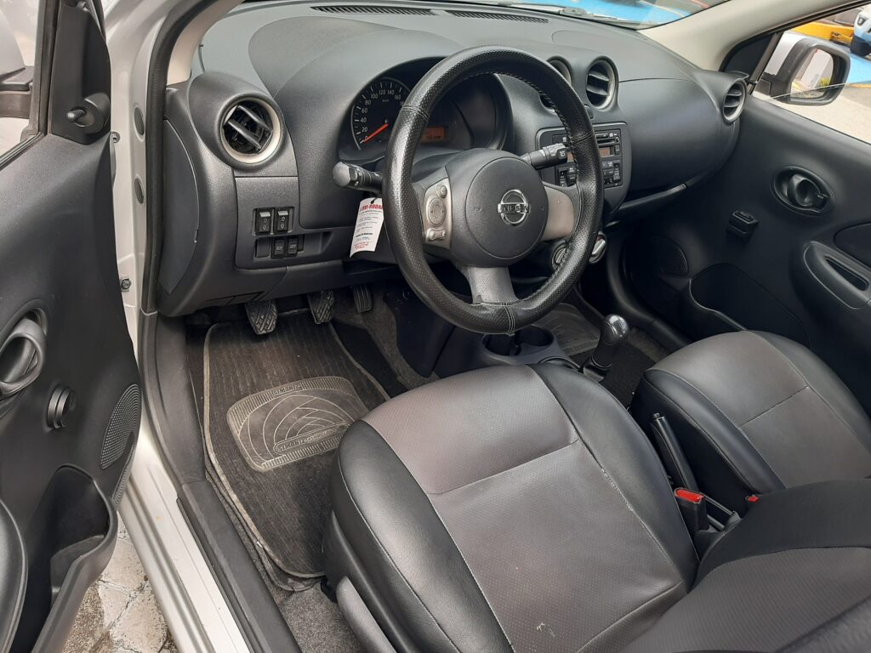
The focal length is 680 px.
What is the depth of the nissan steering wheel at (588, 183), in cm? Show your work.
Edges: (493, 47), (493, 333)
Actual size ≈ 39.4 cm
Size in the image = 333 - 47 = 286 px
Distance = focal length · actual size / size in the image = 680 · 39.4 / 286 = 93.7 cm
